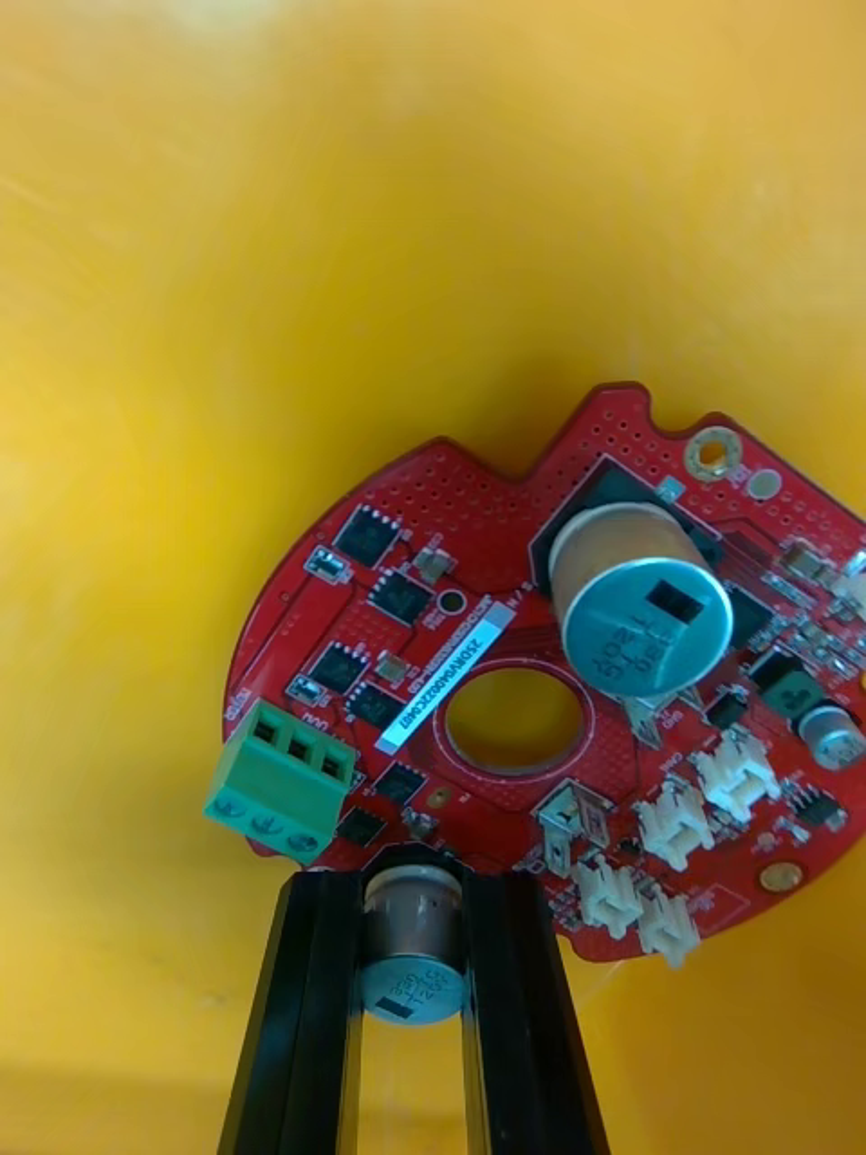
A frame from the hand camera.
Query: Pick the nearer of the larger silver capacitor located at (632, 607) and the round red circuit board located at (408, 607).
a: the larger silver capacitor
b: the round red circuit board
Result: a
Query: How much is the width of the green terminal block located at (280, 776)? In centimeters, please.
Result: 1.6 cm
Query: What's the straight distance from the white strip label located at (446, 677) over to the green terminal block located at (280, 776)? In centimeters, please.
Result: 2.4 cm
